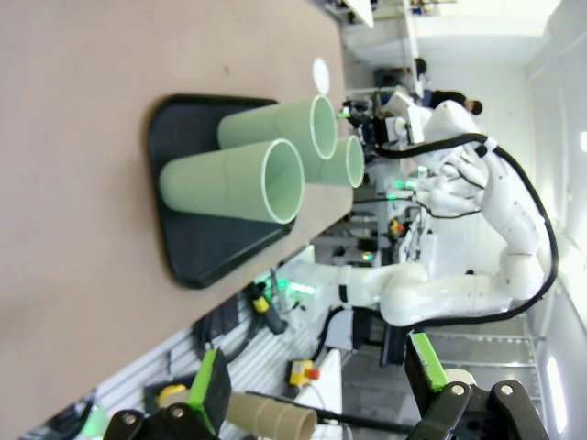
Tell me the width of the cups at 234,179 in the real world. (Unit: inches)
2.9
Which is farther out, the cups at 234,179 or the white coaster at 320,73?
white coaster
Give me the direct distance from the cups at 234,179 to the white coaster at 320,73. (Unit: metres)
0.598
